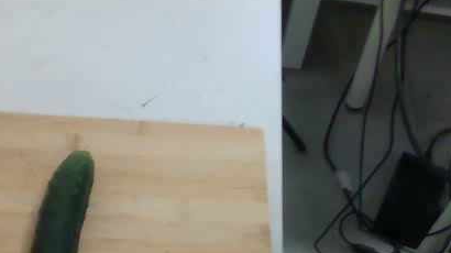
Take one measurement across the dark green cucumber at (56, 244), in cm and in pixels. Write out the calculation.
Physical span ≈ 3.7 cm
Edge pixels: (33, 240), (77, 249)
Span in the image = sqrt((77 - 33)^2 + (249 - 240)^2) = 45 px
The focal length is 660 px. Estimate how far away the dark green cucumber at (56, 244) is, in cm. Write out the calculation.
Distance = focal length * physical span / span in the image = 660 * 3.7 / 45 = 54.3 cm
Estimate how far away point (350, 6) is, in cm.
183.3
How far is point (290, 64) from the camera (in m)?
1.643
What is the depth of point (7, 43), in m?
0.750
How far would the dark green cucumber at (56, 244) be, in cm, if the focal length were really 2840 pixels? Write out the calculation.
Distance = focal length * physical span / span in the image = 2840 * 3.7 / 45 = 233.5 cm
